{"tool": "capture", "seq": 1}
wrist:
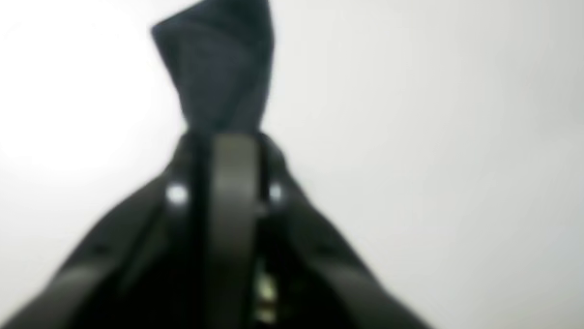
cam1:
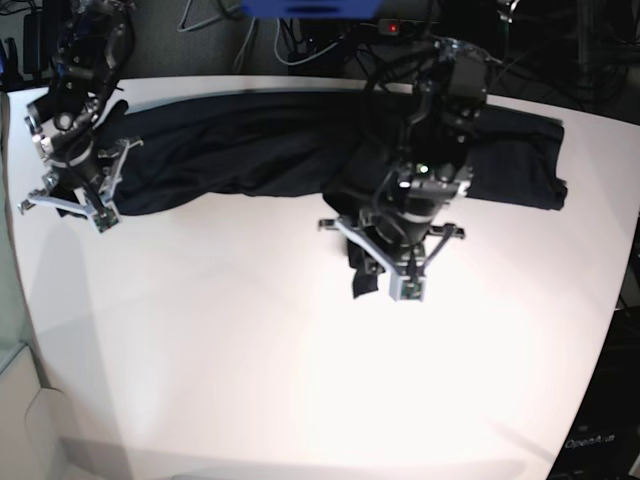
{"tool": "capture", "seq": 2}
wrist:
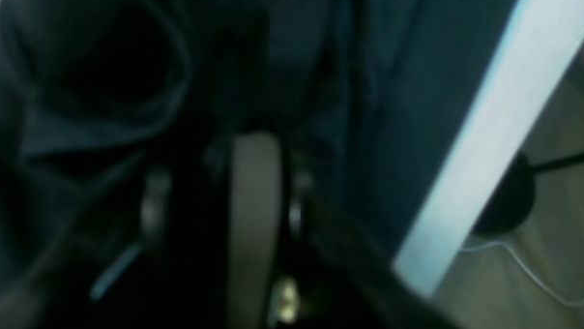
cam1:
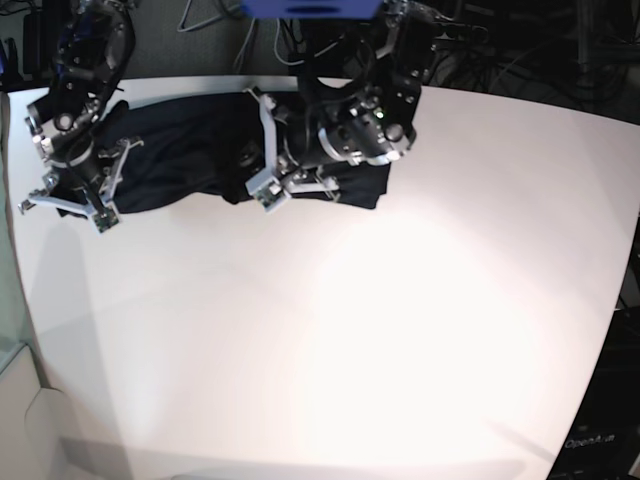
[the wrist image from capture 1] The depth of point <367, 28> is 9.1 inches.
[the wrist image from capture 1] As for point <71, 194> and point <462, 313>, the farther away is point <462, 313>.
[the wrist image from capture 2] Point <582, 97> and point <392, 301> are 57.6 inches apart.
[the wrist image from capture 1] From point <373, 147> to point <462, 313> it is 3.0 inches.
